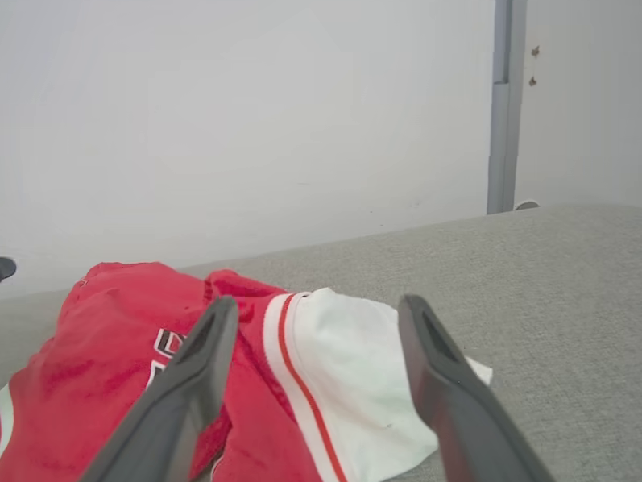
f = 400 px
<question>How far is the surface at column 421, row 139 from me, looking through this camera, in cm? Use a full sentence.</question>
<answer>The surface at column 421, row 139 has a depth from the camera of 52.0 centimetres.</answer>
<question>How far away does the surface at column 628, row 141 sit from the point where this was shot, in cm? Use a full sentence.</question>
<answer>The surface at column 628, row 141 sits 59.4 centimetres from the camera.</answer>
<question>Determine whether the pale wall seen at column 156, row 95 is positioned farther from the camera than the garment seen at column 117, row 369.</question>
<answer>Yes.</answer>
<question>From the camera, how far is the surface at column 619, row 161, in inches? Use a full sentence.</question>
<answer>Seen from the camera, the surface at column 619, row 161 lies at a depth of 24.0 inches.</answer>
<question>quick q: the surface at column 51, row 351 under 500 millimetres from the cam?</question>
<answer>Yes.</answer>
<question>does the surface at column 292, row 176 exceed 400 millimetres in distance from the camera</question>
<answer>Yes.</answer>
